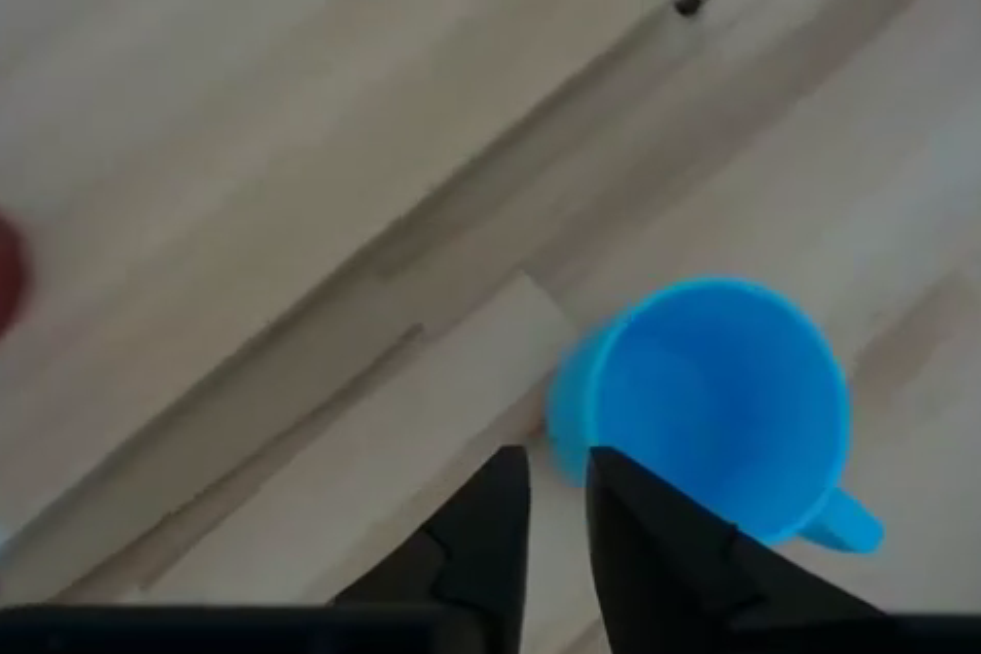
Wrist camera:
**Give the along-axis distance from the fingertip plane to the blue cup. (Unit: mm) Return JSON.**
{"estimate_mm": 158}

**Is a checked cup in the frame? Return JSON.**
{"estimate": false}

